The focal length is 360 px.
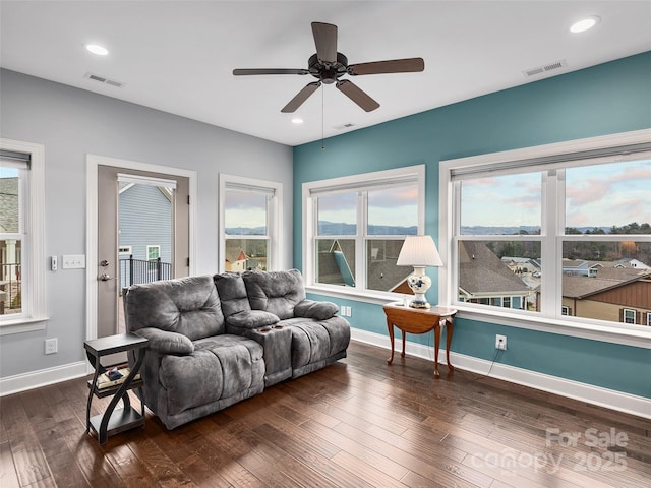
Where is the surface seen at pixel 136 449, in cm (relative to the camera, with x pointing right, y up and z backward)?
(-118, -128, -222)

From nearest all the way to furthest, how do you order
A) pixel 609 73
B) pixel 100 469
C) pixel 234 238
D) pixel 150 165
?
pixel 100 469 < pixel 609 73 < pixel 150 165 < pixel 234 238

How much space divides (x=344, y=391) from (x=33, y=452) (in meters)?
2.16

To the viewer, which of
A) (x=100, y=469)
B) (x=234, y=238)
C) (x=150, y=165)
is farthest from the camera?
(x=234, y=238)

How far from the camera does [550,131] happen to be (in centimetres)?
310

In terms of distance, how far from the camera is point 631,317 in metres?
2.86

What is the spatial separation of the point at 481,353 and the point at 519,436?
1.16 meters

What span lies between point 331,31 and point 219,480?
2529 mm

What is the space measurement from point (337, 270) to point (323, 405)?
243cm

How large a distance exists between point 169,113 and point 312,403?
344cm

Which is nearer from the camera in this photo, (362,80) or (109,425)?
(109,425)

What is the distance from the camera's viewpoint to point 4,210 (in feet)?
10.2

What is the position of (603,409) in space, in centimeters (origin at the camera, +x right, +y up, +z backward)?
(217, -129, -278)

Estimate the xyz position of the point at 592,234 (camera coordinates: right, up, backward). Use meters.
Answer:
(2.27, 0.08, -3.02)

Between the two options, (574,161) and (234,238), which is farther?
(234,238)

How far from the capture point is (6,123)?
9.82 ft

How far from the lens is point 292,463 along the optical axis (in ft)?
6.94

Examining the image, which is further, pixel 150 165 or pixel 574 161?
pixel 150 165

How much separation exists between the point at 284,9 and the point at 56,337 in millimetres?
3369

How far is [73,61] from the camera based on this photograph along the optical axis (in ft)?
9.39

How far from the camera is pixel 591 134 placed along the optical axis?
2.90 meters

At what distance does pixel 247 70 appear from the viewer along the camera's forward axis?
91.5 inches

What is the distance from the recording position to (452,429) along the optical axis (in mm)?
2471
